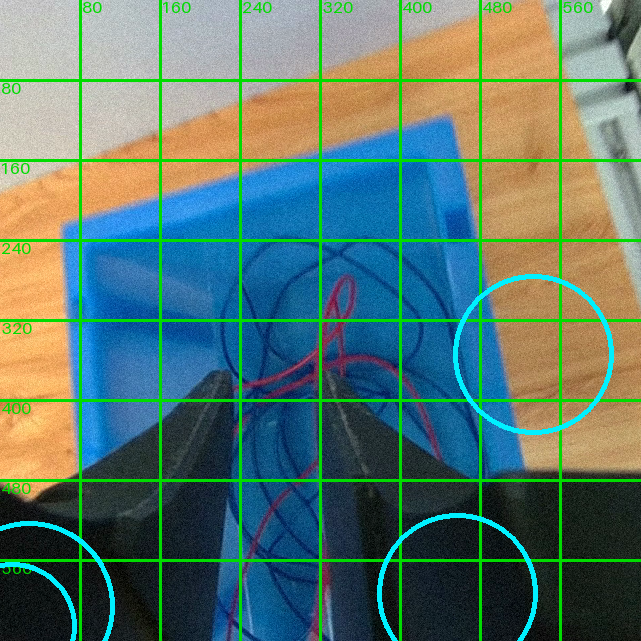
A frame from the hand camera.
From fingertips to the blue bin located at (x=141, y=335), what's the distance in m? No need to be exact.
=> Approximately 0.12 m.
